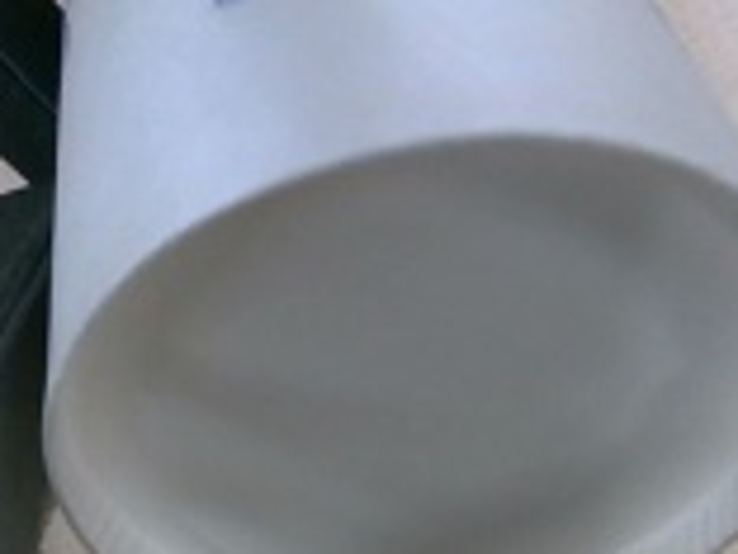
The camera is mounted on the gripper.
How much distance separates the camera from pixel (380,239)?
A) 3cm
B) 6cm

B)

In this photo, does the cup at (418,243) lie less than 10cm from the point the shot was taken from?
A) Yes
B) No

A)

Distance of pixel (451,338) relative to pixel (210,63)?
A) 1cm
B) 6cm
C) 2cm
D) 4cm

C)

